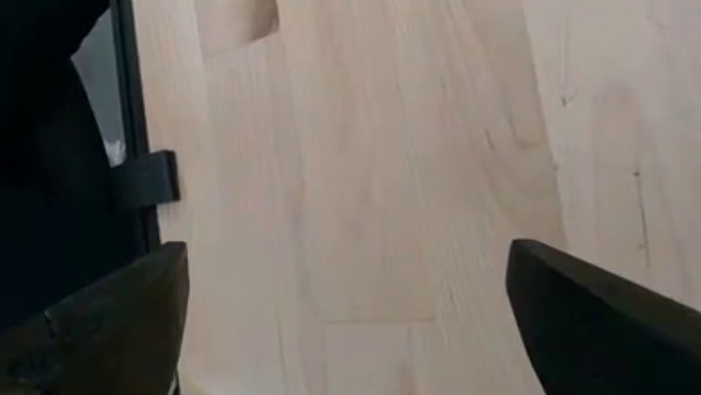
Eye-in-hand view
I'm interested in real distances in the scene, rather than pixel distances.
Pixel (617, 252) and pixel (410, 376) are 8 cm apart.
The 3D distance between pixel (392, 97) and pixel (92, 163) comes to 18 cm.
The depth of pixel (140, 72) is 28 cm.
Measured in 3D, the distance from pixel (254, 256) to pixel (342, 247) is 5 cm.
